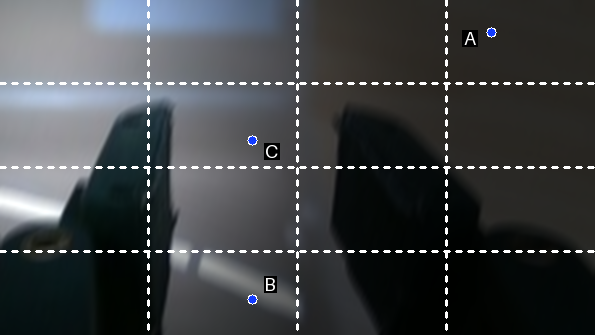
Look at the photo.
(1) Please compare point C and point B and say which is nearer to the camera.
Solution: point B
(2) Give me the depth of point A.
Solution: 23.3 centimetres
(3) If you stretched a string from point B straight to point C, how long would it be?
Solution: 5.3 centimetres
